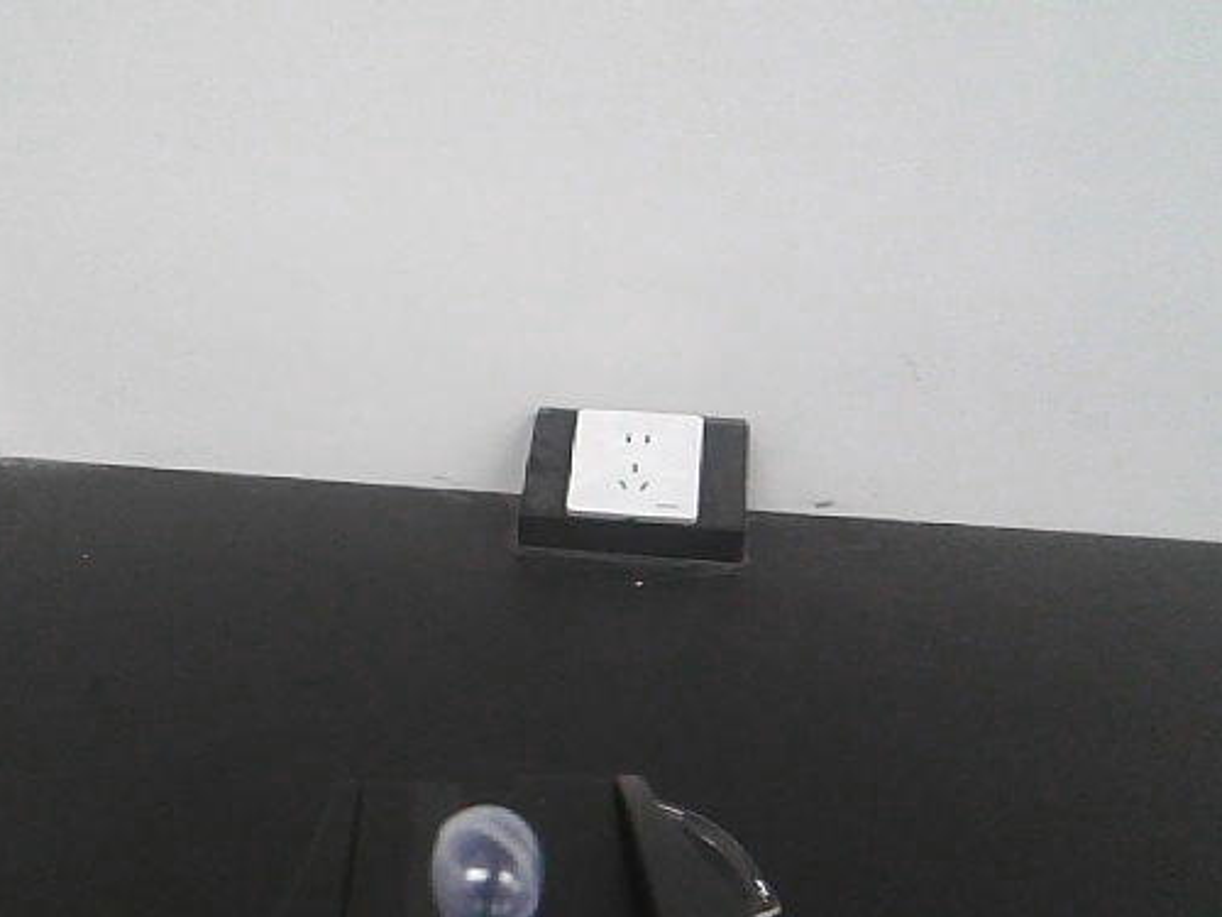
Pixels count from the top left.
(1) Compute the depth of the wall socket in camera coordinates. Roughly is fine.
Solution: 32 inches
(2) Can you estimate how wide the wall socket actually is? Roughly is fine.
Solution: 3 inches
